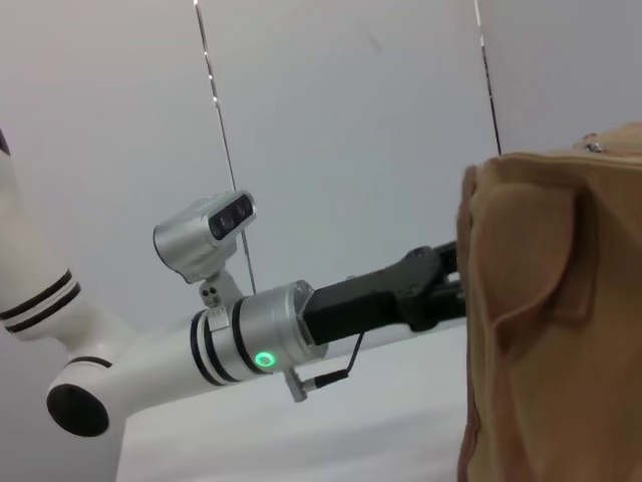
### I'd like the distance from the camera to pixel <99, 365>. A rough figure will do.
Roughly 52cm

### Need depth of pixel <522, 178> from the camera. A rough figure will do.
Roughly 19cm

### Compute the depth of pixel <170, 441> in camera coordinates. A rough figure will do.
Roughly 73cm

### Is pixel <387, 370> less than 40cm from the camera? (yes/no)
No

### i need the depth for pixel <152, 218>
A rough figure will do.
Roughly 85cm

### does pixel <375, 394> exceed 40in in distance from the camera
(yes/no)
No

